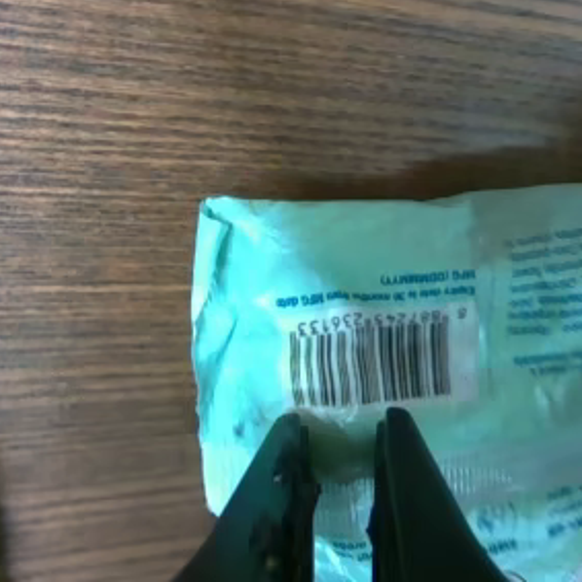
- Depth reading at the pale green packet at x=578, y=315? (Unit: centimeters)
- 10.1cm
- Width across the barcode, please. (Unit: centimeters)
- 1.2cm
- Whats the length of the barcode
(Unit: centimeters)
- 2.3cm
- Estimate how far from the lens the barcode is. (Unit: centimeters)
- 9.4cm
